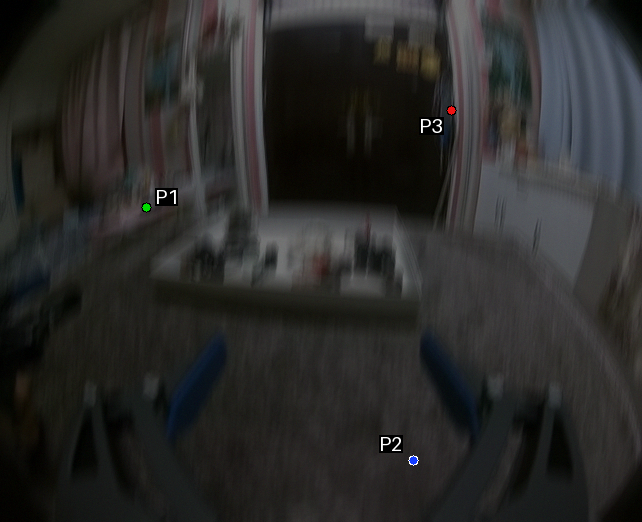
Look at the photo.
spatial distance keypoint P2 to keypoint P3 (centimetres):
197.2
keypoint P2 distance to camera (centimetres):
11.0
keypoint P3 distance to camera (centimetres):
136.1
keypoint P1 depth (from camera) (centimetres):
124.5
